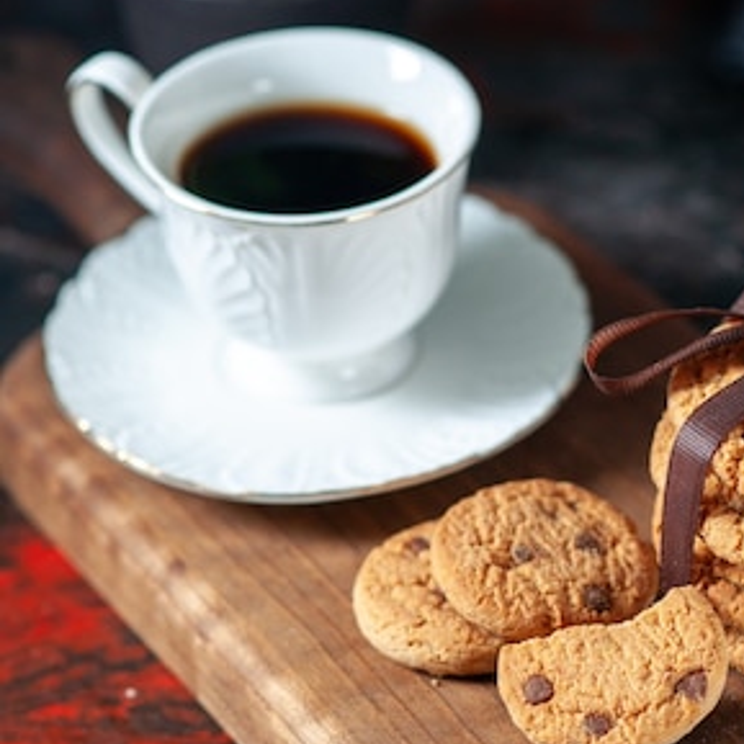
> Of the black coffee in cup and the coffee cup rim, name the bigger one. Format: JSON
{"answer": "coffee cup rim"}
> In the real world, how long is the white saucer (cm)? Format: JSON
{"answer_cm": 13.3}
> Can you tell whether the white teacup is broader than 4cm? Format: JSON
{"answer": true}
> the depth at the black coffee in cup (cm)? Format: JSON
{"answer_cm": 86.1}
